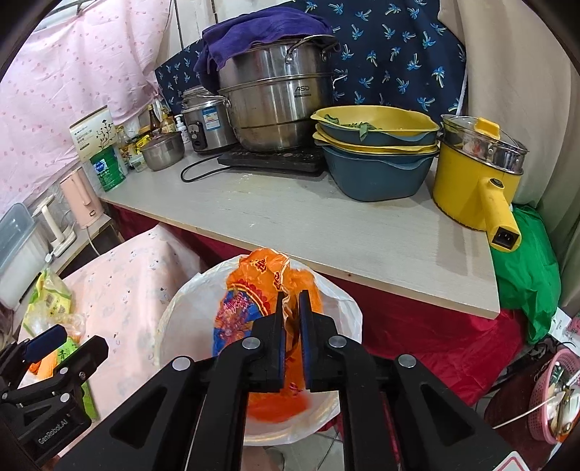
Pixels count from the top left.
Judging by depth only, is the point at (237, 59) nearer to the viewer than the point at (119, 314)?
no

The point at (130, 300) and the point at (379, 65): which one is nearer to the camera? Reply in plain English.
Between the point at (130, 300) and the point at (379, 65), the one closer to the camera is the point at (130, 300).

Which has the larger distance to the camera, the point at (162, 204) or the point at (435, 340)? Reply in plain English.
Between the point at (435, 340) and the point at (162, 204), the one that lies farther from the camera is the point at (162, 204).

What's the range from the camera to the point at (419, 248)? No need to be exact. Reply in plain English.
Measured from the camera, the point at (419, 248) is 28 cm away.

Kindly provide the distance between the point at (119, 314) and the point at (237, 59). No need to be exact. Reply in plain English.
The point at (237, 59) lies at a distance from the point at (119, 314) of about 53 cm.

